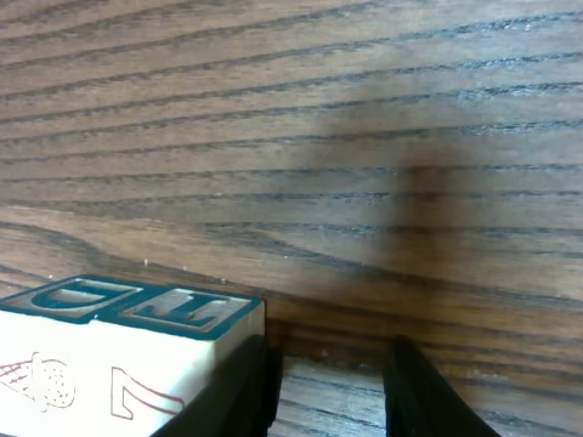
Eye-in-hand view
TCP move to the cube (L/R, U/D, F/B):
4.3 cm left, 1.4 cm up, 1.1 cm back.
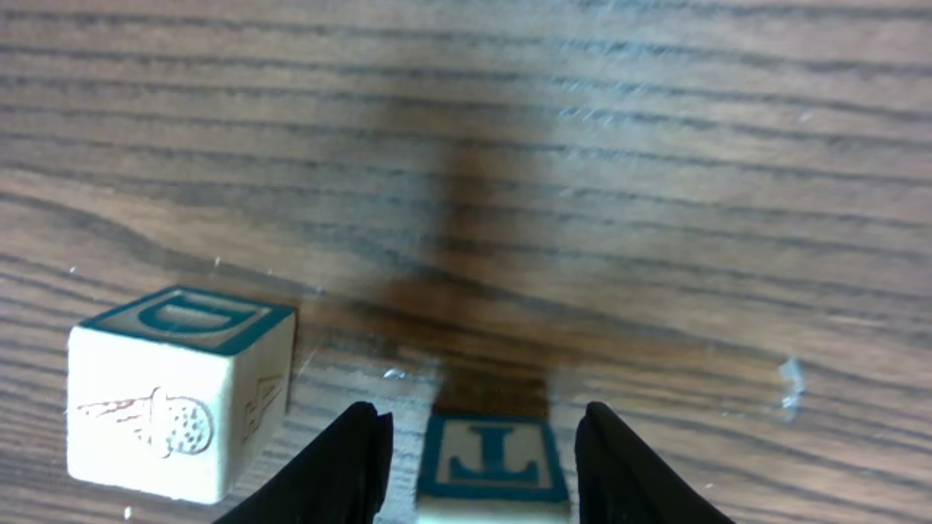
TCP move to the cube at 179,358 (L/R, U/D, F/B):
4.9 cm left, 2.1 cm up, 0.4 cm back.
